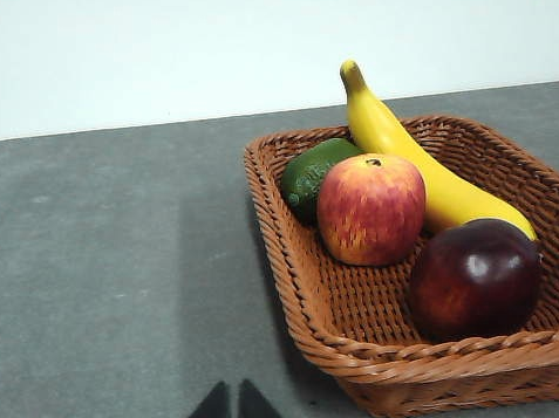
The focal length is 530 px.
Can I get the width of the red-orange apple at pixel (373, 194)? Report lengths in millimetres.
The red-orange apple at pixel (373, 194) measures 65 mm across.
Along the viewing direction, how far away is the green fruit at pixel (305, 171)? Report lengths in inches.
The distance between the lens and the green fruit at pixel (305, 171) is 15.3 in.
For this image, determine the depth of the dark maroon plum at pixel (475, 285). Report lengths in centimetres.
From where the picture was taken, the dark maroon plum at pixel (475, 285) is about 25.7 cm away.
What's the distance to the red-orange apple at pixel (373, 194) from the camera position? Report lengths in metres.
The depth of the red-orange apple at pixel (373, 194) is 0.322 m.
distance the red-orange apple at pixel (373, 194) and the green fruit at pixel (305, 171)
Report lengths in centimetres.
Between the red-orange apple at pixel (373, 194) and the green fruit at pixel (305, 171), the distance is 7.9 cm.
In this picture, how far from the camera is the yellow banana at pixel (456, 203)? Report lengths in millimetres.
Relative to the camera, the yellow banana at pixel (456, 203) sits at a depth of 348 mm.
